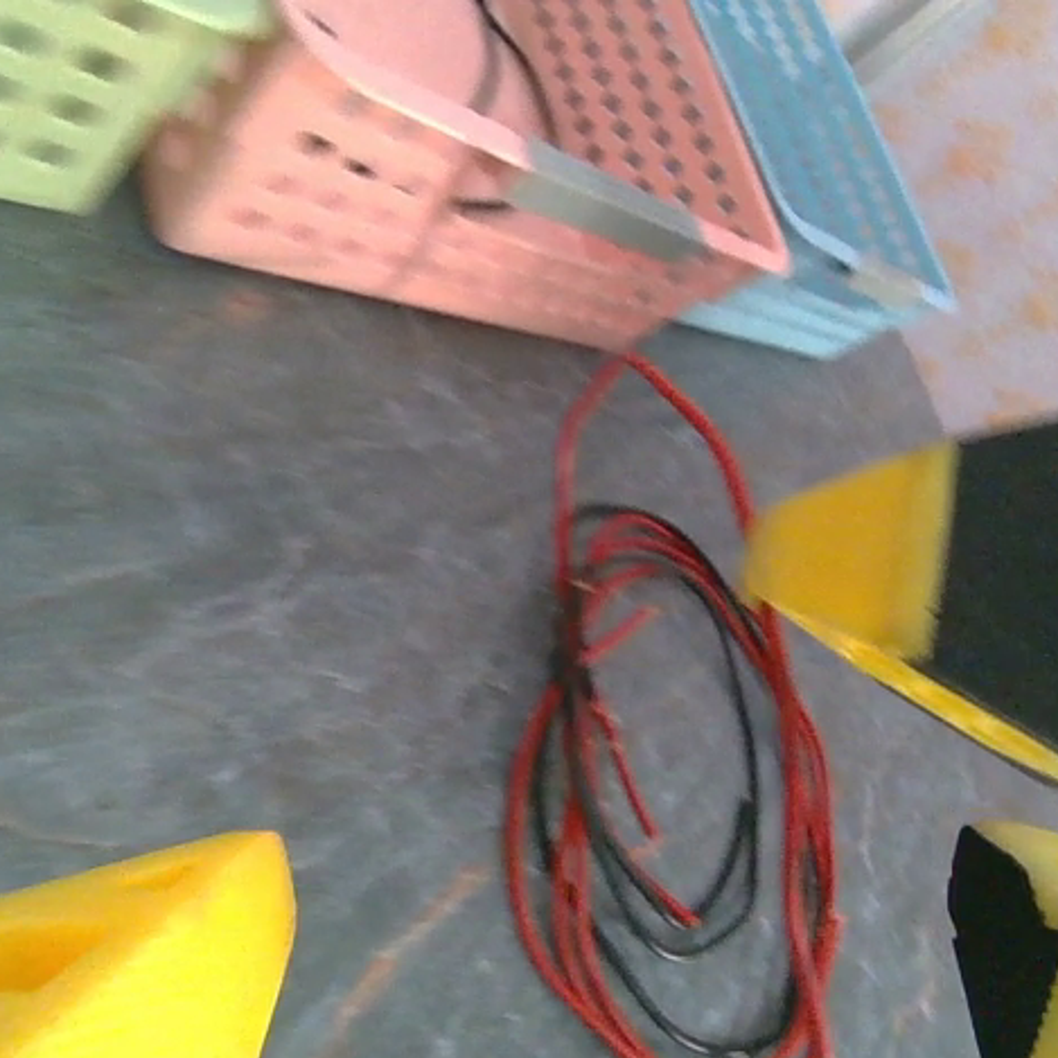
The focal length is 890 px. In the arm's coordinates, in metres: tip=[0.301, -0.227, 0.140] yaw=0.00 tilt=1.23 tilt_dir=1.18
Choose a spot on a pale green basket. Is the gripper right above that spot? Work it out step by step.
Pale green basket: at (28, 100)
Where the gripper would land: (135, 993)
Offset right in the image ~ -0.084 m
Offset up in the image ~ 0.154 m
Image right, in the arm's axes = (cos(yaw), sin(yaw)) = (cos(0.00), sin(0.00)) = (1.000, 0.000)
Image up, in the arm's axes = (-sin(yaw), cos(yaw)) = (0.000, 1.000)
Move = offset right * image right + offset up * image up = -0.084 * (1.000, 0.000) + 0.154 * (0.000, 1.000) = (-0.084, 0.154) m
Goal = tip + move = (0.301, -0.227) + (-0.084, 0.154) = (0.217, -0.073) m
Length of the move = sqrt((-0.084)**2 + 0.154**2) = 0.175 m
Lined up (within 0.02 m)? 0.175 >= 0.02, so no
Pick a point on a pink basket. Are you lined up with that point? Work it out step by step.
Pink basket: at (334, 163)
Where the gripper would land: (135, 993)
Offset right in the image ~ -0.027 m (measured in the arm's xy plane; from this camera angle, the point appears right of the landing spot)
Offset up in the image ~ 0.174 m
Image right, in the arm's axes = (cos(yaw), sin(yaw)) = (cos(0.00), sin(0.00)) = (1.000, 0.000)
Image up, in the arm's axes = (-sin(yaw), cos(yaw)) = (0.000, 1.000)
Move = offset right * image right + offset up * image up = -0.027 * (1.000, 0.000) + 0.174 * (0.000, 1.000) = (-0.027, 0.174) m
Goal = tip + move = (0.301, -0.227) + (-0.027, 0.174) = (0.274, -0.053) m
Length of the move = sqrt((-0.027)**2 + 0.174**2) = 0.176 m
Lined up (within 0.02 m)? 0.176 >= 0.02, so no
